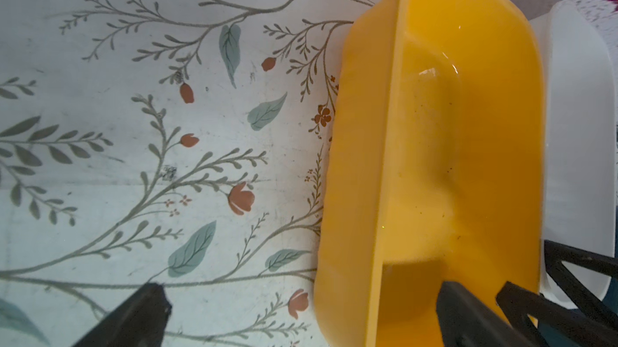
how far left-right is the yellow tub seen at <432, 145> relative to the hand
=> Approximately 4.0 in to the right.
distance from camera to the yellow tub seen at <432, 145>?
=> Its depth is about 9.5 in.
